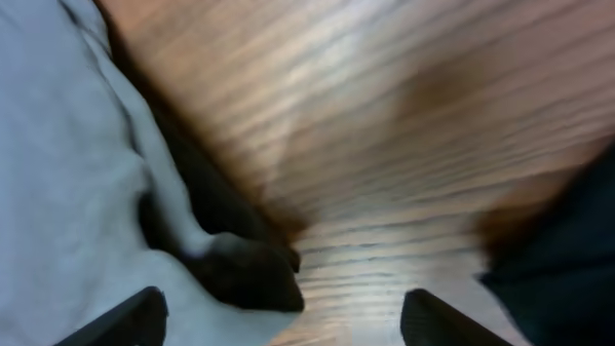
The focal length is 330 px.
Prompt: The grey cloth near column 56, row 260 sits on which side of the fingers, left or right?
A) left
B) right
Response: A)

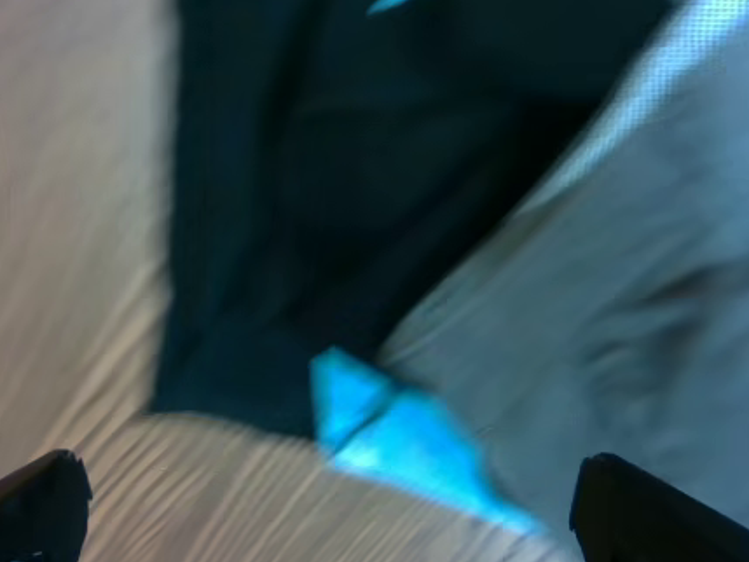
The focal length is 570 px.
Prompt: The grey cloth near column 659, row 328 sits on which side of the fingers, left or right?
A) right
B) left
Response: A)

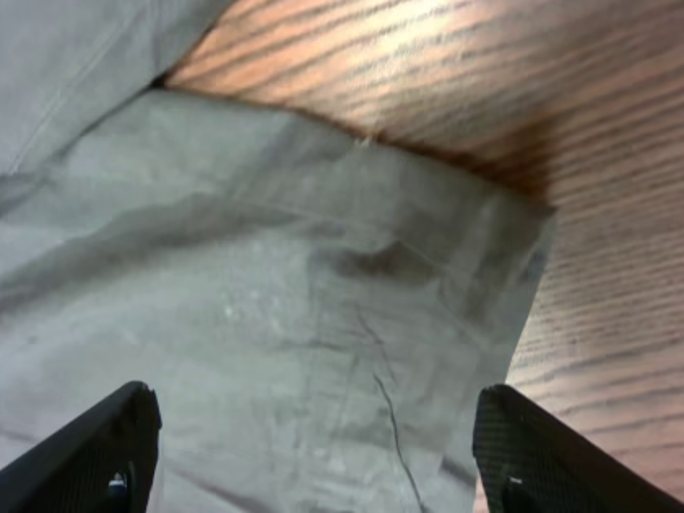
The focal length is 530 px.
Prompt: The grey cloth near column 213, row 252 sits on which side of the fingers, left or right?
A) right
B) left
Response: B)

